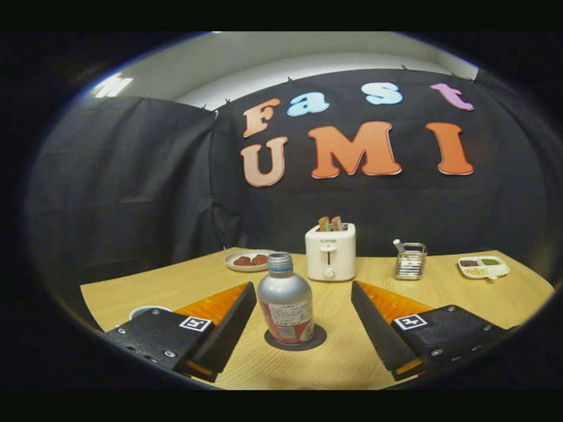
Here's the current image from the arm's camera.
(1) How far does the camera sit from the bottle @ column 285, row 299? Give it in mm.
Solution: It's roughly 204 mm from the lens.
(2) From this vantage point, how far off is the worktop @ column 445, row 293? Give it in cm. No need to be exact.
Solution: The worktop @ column 445, row 293 sits about 26 cm away.
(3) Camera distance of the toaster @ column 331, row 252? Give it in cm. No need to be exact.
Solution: Its depth is about 48 cm.
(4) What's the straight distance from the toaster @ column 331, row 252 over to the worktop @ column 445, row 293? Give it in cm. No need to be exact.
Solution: It comes to 32 cm.
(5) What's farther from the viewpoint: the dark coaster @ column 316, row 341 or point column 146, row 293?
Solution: I'd go with point column 146, row 293.
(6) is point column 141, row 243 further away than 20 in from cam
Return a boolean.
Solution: True
